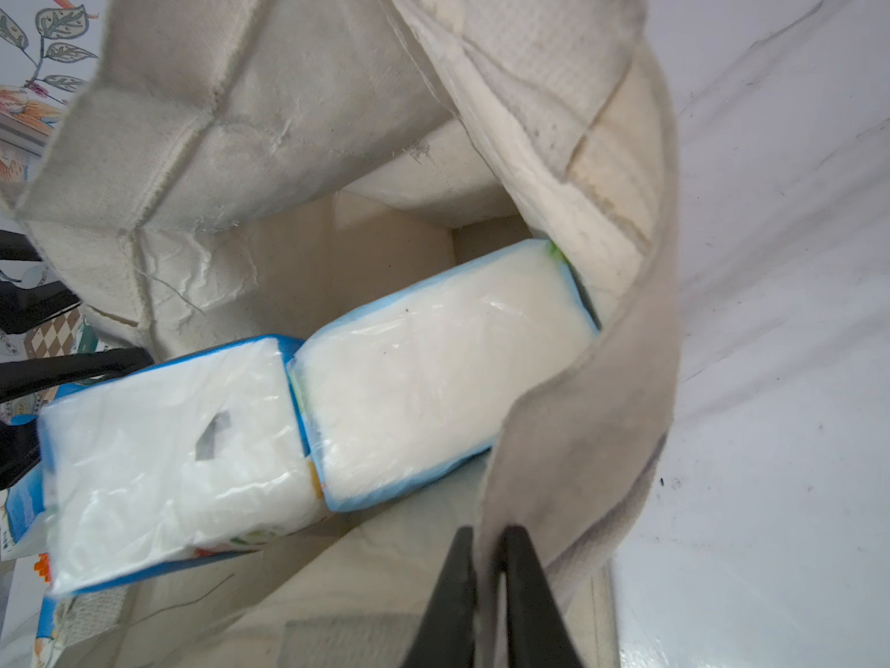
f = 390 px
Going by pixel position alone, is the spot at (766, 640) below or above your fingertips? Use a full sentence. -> The spot at (766, 640) appears below the fingertips in the photo.
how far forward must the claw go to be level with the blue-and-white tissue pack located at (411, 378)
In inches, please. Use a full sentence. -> Depth-wise, along the approach, the blue-and-white tissue pack located at (411, 378) lies in front of the fingers by 1.6 in.
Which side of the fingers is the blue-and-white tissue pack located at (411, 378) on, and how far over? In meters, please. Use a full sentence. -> To line the gripper up with the blue-and-white tissue pack located at (411, 378), it needs to move 0.025 m to the left.
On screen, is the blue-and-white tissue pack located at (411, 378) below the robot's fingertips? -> No.
